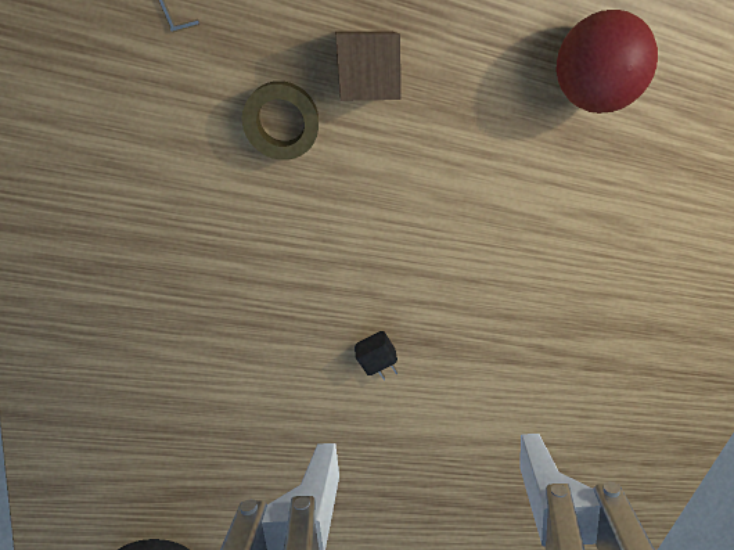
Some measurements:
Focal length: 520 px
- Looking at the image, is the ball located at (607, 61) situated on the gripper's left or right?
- right
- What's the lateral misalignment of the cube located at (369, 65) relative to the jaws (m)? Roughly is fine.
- left: 0.03 m
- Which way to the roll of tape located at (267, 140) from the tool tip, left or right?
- left
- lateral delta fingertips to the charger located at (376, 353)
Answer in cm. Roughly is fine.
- left: 4 cm
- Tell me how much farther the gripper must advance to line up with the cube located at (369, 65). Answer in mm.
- around 212 mm
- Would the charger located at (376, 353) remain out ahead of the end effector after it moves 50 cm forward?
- no
